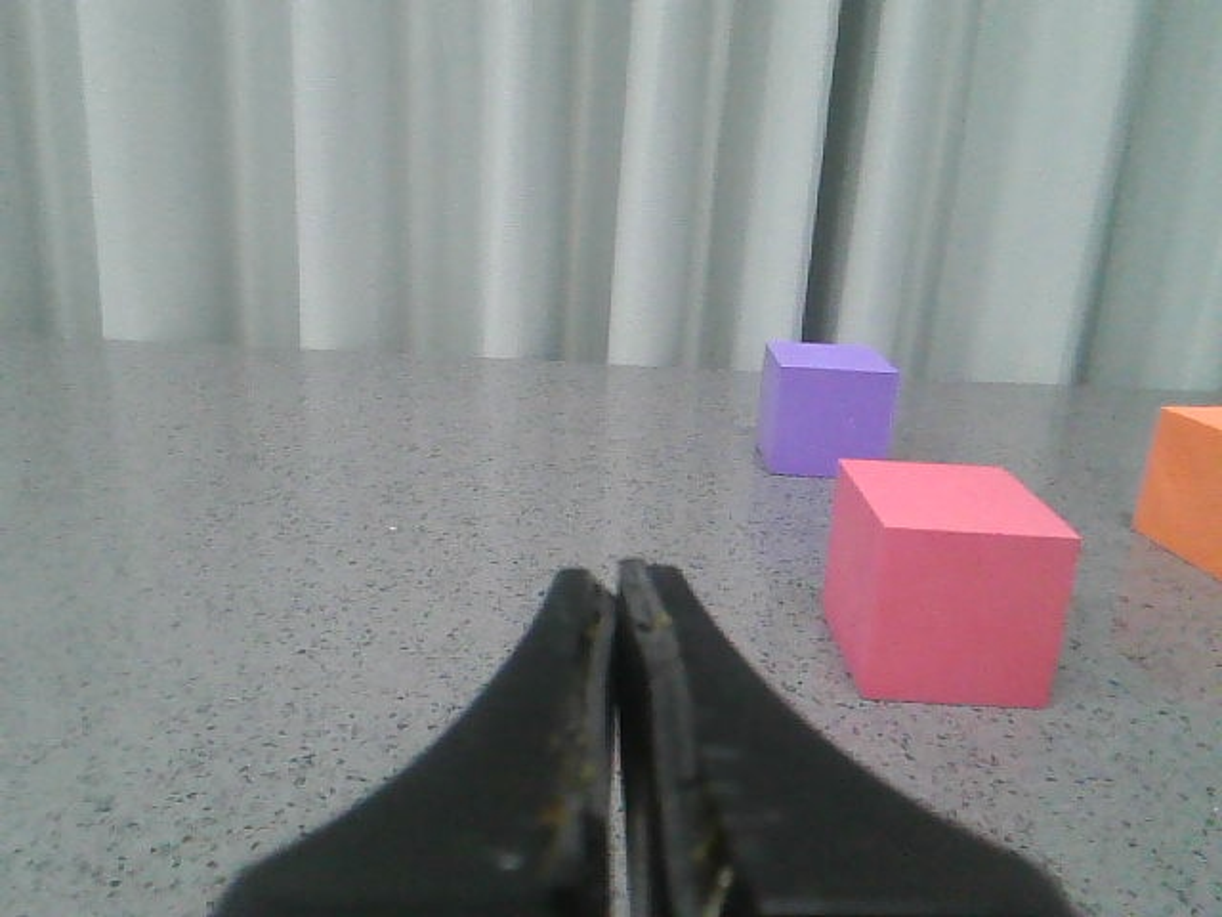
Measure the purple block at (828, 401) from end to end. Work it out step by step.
Real size ≈ 7.4 cm
Edge pixels: (823, 476), (832, 345)
Size in the image = sqrt((832 - 823)^2 + (476 - 345)^2) = 131 px
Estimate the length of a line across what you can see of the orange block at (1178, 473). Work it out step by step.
Real size ≈ 6.6 cm
Edge pixels: (1178, 407), (1178, 553)
Size in the image = 553 - 407 = 146 px
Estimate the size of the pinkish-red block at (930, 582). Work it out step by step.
Real size ≈ 8.1 cm
Edge pixels: (827, 575), (1070, 592)
Size in the image = sqrt((1070 - 827)^2 + (592 - 575)^2) = 244 px
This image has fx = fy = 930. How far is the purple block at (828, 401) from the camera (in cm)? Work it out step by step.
Depth = focal length * real size / size in the image = 930 * 7.4 / 131 = 52.5 cm
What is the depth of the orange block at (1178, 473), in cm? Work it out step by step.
Depth = focal length * real size / size in the image = 930 * 6.6 / 146 = 42.0 cm
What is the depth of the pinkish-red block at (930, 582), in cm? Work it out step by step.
Depth = focal length * real size / size in the image = 930 * 8.1 / 244 = 30.9 cm
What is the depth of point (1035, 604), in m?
0.292
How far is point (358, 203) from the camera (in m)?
0.693
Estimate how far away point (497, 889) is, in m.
0.053
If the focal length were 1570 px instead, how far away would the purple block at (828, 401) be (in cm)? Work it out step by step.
Depth = focal length * real size / size in the image = 1570 * 7.4 / 131 = 88.7 cm
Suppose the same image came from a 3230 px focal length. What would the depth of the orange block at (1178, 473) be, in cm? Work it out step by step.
Depth = focal length * real size / size in the image = 3230 * 6.6 / 146 = 146.0 cm
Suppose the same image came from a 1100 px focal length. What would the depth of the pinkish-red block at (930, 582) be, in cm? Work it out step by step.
Depth = focal length * real size / size in the image = 1100 * 8.1 / 244 = 36.5 cm
